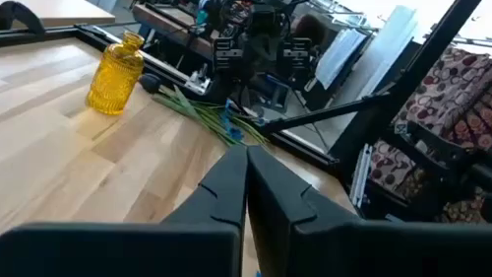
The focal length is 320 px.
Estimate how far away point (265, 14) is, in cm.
58.6
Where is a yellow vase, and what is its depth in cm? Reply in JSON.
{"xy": [120, 69], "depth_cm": 48.8}
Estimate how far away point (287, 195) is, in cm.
7.1
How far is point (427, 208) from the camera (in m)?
0.756
